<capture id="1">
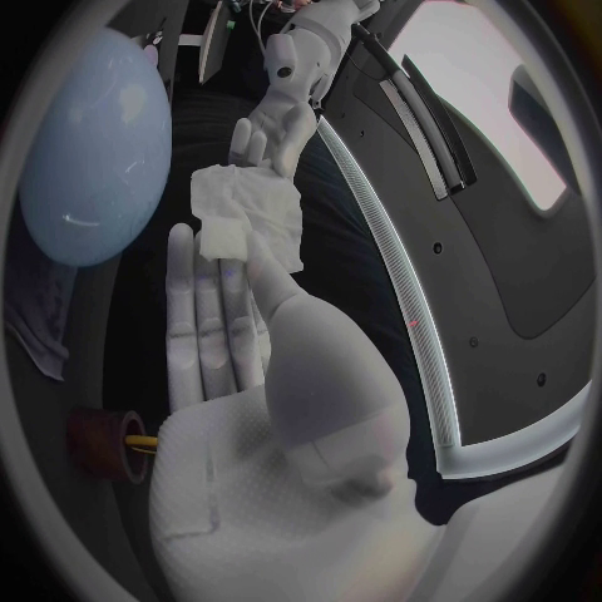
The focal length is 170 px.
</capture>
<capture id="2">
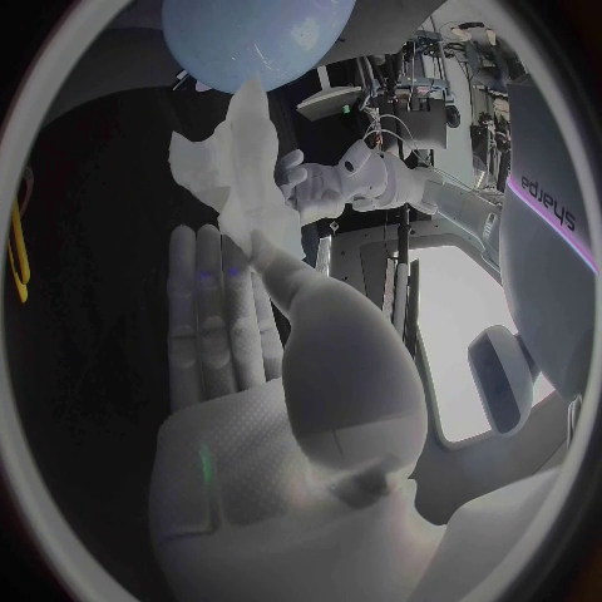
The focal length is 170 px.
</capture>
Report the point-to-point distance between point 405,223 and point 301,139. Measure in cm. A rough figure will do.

About 221 centimetres

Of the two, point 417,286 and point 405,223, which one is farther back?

Point 405,223

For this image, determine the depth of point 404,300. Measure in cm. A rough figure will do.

About 53 centimetres

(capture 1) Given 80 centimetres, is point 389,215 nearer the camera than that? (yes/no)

No

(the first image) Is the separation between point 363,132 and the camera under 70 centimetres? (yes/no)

No

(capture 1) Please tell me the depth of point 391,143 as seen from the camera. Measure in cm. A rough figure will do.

About 118 centimetres

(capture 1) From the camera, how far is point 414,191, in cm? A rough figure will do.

About 107 centimetres

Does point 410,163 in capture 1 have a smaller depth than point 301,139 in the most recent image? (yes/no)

Yes

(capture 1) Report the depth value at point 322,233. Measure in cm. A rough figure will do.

About 107 centimetres

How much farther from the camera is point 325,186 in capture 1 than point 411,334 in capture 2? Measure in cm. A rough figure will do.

86 centimetres

